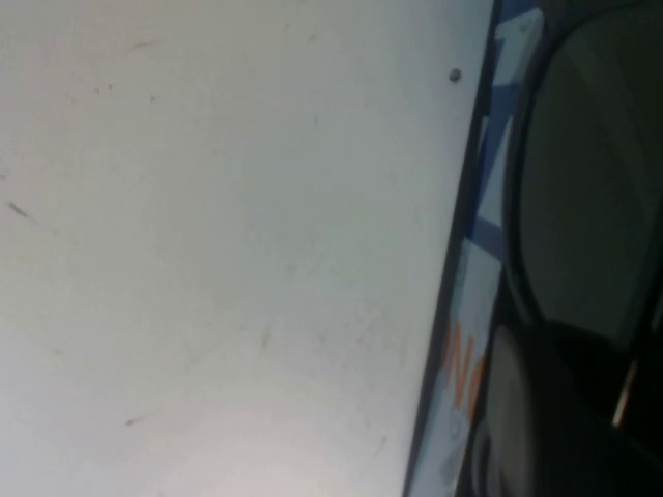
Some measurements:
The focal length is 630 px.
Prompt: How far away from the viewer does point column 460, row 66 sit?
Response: Point column 460, row 66 sits about 16.2 cm away.

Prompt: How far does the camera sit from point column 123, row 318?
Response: Estimated at 17.0 cm.

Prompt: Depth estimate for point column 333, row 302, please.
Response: Estimated at 17.3 cm.

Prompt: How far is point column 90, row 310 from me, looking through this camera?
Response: Roughly 17.0 cm.

